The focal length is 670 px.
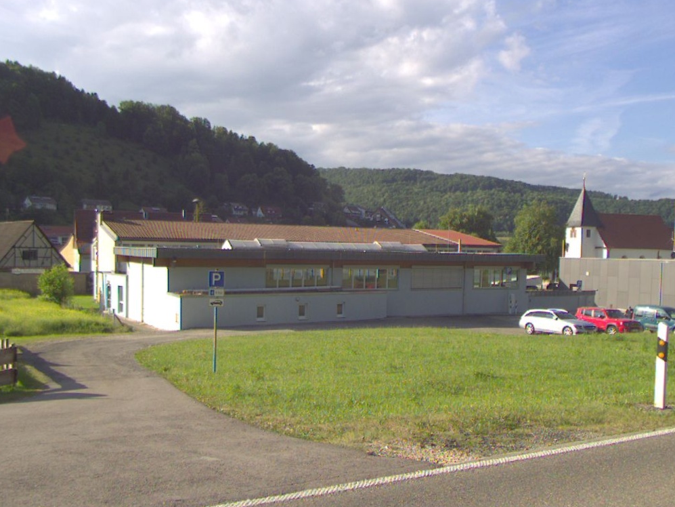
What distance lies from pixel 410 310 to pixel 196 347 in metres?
28.5

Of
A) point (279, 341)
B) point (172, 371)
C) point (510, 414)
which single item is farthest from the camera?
point (279, 341)

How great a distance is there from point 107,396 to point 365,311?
36.9m

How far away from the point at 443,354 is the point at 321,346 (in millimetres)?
5653

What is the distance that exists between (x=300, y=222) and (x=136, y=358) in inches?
2086

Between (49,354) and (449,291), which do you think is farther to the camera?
(449,291)

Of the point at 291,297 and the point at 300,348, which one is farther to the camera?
the point at 291,297

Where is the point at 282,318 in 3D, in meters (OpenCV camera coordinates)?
(-3.64, 4.09, 43.43)

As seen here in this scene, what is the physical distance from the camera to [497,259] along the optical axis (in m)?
55.8

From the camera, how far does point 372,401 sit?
10476 millimetres

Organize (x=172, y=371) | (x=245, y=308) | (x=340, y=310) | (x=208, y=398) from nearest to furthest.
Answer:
(x=208, y=398)
(x=172, y=371)
(x=245, y=308)
(x=340, y=310)

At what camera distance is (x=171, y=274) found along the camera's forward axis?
42.4 m

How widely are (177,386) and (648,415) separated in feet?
28.4

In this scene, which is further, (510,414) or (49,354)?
(49,354)

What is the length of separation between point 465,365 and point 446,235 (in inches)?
2396

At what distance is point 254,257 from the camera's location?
148 ft

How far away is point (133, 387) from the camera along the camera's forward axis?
13.2 m

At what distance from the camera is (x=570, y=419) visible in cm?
776

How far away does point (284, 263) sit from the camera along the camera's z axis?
46.4 m

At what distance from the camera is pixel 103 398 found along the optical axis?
1088 centimetres

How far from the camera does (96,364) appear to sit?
19.2m

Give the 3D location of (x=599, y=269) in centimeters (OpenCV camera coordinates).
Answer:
(2720, 166, 7112)

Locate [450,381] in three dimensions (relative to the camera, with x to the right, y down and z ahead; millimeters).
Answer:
(2225, 2435, 13246)
